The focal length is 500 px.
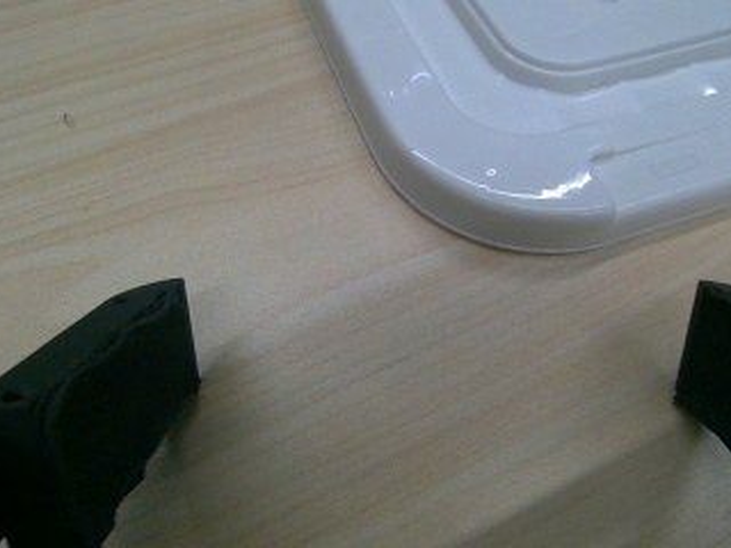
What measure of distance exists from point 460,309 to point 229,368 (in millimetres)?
48

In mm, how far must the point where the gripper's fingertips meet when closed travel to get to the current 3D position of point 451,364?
18

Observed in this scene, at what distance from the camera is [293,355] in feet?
0.33

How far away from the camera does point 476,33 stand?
0.411 ft

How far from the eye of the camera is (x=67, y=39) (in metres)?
0.15

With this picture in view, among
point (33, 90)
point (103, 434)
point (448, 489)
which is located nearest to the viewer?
point (103, 434)

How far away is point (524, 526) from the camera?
8.5 centimetres

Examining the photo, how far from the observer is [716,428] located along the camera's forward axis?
7.5 cm

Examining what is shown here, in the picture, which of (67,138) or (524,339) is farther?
(67,138)

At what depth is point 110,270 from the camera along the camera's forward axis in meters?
0.11

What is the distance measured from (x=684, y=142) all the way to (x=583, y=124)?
23 millimetres

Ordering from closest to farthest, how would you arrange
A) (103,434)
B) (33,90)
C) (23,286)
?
1. (103,434)
2. (23,286)
3. (33,90)

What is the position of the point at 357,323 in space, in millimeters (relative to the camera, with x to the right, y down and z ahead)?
(-2, 10, 103)

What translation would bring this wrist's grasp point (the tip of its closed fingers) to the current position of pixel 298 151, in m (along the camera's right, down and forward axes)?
(-0.033, -0.038, 0.011)

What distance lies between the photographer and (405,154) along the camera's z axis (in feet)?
0.35

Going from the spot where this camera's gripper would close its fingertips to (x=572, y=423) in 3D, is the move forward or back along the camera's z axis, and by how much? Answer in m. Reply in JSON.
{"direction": "back", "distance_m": 0.021}

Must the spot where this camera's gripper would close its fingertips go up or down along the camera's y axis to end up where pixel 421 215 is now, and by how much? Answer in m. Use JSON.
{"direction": "up", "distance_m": 0.021}

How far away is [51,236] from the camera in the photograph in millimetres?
116

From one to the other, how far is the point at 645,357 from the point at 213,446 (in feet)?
0.28

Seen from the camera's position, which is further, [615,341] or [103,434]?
[615,341]

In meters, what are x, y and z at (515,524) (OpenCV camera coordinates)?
(0.026, 0.044, 0.085)

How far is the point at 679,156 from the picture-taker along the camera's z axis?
0.346 feet

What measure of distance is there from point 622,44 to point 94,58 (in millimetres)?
141

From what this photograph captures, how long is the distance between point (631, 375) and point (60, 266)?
12.3 centimetres

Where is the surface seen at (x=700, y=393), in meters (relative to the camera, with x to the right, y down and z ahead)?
(0.056, 0.020, 0.079)

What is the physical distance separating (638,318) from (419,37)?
84 millimetres

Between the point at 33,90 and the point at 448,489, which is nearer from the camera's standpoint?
the point at 448,489
